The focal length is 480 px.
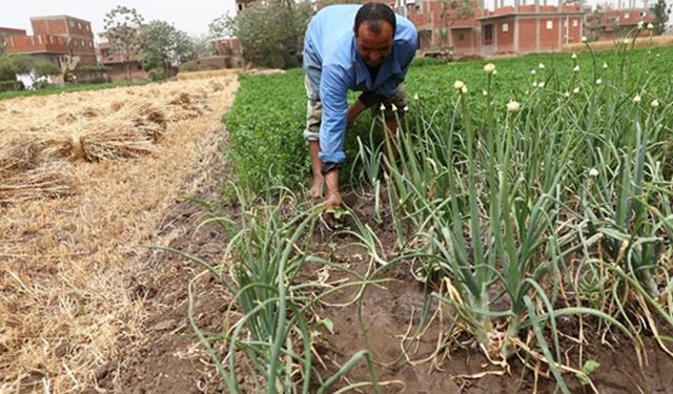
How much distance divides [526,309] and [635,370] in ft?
1.14

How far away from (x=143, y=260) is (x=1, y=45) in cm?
6205

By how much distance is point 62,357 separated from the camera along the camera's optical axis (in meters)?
1.81

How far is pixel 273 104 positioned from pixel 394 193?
122 inches

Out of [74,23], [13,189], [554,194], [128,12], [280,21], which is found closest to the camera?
[554,194]

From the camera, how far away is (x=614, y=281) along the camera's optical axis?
4.99 feet

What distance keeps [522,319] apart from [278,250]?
749 mm

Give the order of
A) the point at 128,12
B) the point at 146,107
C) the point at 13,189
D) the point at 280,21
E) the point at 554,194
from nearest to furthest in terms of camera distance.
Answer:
the point at 554,194 → the point at 13,189 → the point at 146,107 → the point at 280,21 → the point at 128,12

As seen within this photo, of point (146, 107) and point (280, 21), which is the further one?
point (280, 21)

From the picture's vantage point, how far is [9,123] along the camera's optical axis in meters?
5.73

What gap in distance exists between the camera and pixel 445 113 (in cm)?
273

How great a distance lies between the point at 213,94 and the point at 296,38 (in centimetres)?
2554

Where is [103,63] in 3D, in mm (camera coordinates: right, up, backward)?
(-25479, 14609, -53000)

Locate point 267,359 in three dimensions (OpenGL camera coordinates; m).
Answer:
(-0.18, -0.43, -1.27)

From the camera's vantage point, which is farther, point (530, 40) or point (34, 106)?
point (530, 40)

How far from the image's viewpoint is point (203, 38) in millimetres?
58531

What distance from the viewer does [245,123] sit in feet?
12.6

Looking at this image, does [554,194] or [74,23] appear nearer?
[554,194]

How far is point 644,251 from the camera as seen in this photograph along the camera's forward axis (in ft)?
4.75

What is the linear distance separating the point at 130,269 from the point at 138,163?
2.90 meters

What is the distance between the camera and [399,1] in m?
42.6

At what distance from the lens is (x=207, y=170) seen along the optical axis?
4.32m

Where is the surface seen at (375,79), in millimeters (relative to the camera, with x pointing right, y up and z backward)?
(223, 667, -2742)
